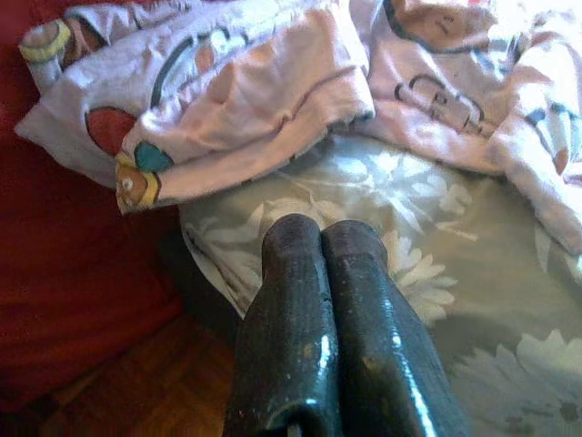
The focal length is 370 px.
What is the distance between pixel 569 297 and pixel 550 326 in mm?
26

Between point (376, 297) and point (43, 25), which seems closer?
point (376, 297)

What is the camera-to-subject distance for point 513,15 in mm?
420

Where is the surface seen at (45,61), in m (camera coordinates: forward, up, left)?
(0.405, 0.175, 0.272)

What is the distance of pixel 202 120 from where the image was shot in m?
0.389

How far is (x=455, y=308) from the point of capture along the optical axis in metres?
0.289

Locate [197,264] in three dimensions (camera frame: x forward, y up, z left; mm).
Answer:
(504, -62, 128)

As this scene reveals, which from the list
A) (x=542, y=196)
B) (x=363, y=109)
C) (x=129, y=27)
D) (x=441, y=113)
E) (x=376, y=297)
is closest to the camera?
(x=376, y=297)

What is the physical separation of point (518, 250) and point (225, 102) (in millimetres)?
299

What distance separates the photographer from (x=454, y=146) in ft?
1.192

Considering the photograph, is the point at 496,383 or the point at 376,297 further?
the point at 496,383

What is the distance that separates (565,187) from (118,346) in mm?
712

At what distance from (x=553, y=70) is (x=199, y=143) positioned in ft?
1.142

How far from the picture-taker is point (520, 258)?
28.5 cm

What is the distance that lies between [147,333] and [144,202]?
0.418 m

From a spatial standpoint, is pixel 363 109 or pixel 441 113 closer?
pixel 363 109

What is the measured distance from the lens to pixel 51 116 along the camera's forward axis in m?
0.414

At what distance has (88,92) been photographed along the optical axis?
409 mm

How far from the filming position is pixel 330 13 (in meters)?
0.362

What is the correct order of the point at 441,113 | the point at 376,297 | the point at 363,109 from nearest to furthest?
the point at 376,297 → the point at 363,109 → the point at 441,113

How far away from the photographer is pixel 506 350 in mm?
275

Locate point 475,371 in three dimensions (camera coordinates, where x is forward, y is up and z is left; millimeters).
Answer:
(297, -125, -151)

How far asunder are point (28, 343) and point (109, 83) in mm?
422
